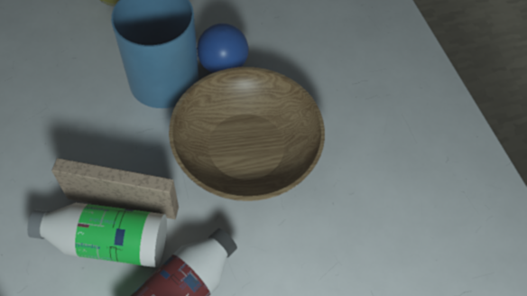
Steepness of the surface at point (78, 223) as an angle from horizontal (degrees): 7
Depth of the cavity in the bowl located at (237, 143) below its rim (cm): 3.9
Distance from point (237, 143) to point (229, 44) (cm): 12.3
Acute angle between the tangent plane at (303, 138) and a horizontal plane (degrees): 39
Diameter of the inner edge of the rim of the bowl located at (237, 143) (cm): 17.1
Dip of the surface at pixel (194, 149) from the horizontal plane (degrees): 35
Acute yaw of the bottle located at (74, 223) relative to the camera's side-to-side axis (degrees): 6
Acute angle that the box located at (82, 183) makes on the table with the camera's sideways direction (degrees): 10
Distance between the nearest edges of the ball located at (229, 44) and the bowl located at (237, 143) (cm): 1.1
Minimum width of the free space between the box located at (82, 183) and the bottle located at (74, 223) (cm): 0.9
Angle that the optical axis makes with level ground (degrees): 60
